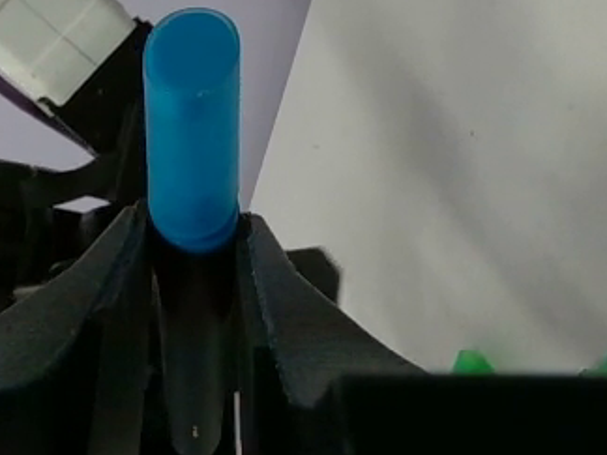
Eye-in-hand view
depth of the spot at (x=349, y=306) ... 59.8 cm
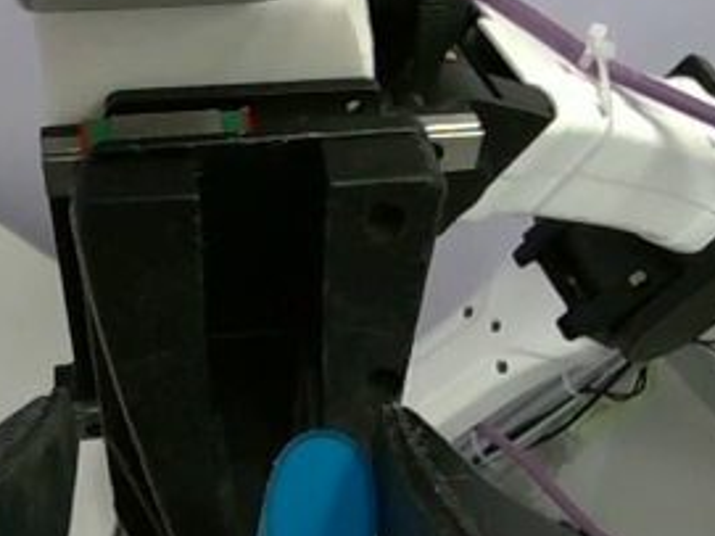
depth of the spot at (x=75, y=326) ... 21.5 cm
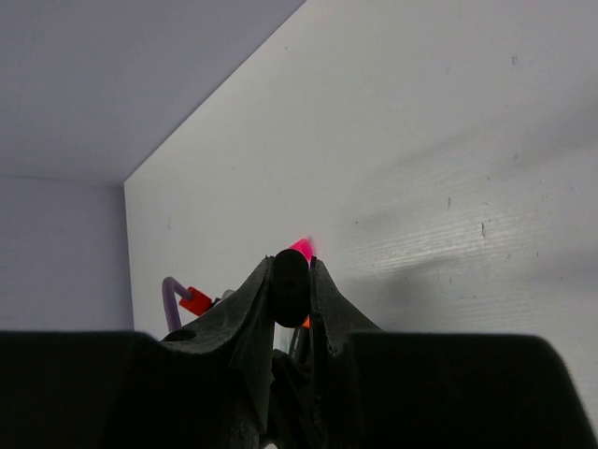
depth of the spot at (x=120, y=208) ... 96.2 cm
